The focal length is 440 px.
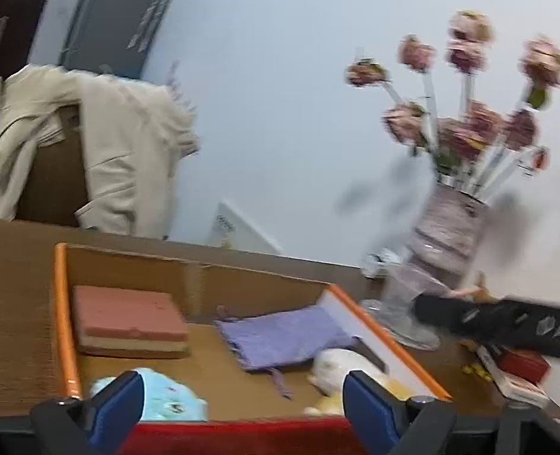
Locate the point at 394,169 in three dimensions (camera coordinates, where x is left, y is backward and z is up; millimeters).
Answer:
(-279, -1060, 144)

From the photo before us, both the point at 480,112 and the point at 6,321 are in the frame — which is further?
the point at 480,112

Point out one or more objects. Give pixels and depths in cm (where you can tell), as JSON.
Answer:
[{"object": "cardboard tray", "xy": [67, 325]}, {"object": "knit pouch", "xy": [283, 334], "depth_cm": 46.7}, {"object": "spongy block", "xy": [129, 321], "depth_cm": 37.0}]

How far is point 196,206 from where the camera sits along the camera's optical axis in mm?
1846

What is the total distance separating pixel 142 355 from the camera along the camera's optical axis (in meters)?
0.374

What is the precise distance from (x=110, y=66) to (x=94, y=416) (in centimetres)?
301.3

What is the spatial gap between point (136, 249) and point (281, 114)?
0.992m

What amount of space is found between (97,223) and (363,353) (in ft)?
2.626

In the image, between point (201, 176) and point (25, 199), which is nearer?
point (25, 199)

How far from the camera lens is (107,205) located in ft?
3.435

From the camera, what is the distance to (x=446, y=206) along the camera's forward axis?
2.567 feet

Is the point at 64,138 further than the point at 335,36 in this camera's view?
No

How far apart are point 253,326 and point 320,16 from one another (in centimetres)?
122.5

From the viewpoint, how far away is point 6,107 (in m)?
0.890

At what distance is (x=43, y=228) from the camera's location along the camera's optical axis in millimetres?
541

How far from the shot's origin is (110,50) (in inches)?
103.73

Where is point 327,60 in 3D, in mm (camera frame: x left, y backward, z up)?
(-153, -1320, 522)

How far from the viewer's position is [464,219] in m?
0.771
